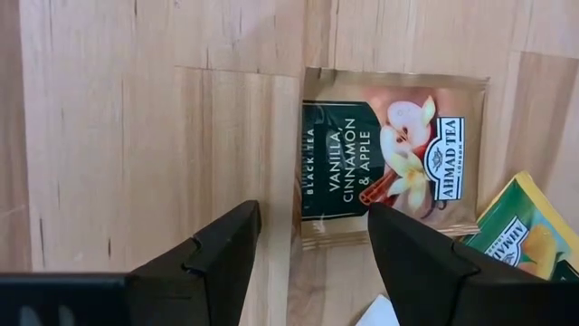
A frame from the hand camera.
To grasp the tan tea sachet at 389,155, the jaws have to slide right.
